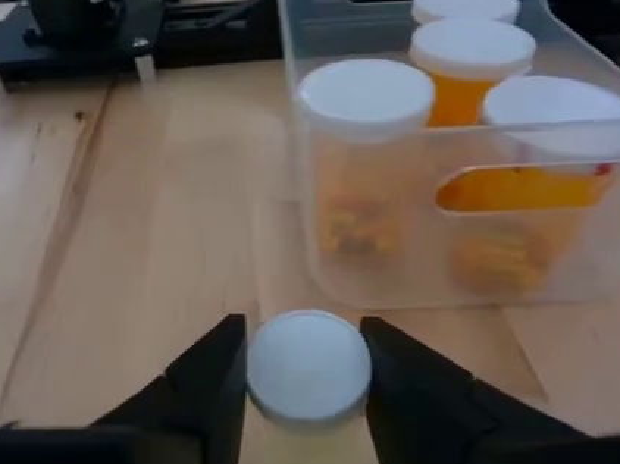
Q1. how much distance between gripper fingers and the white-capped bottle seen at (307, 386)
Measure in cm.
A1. Approximately 1.6 cm.

